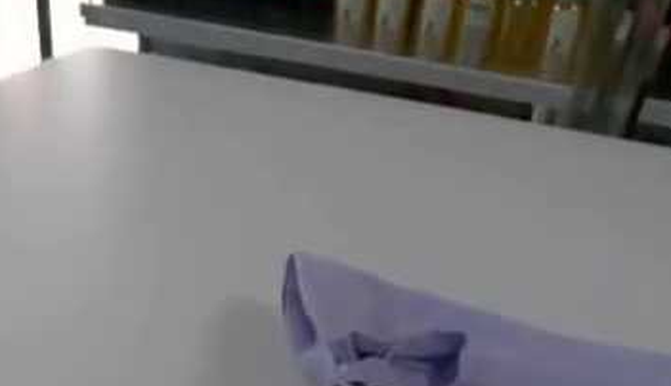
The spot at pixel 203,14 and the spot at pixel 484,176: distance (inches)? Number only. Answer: 32.1
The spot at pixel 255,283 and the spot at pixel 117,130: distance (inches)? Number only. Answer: 8.4
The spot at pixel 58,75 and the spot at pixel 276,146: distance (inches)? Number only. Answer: 8.7
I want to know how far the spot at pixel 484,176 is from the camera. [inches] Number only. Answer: 19.1
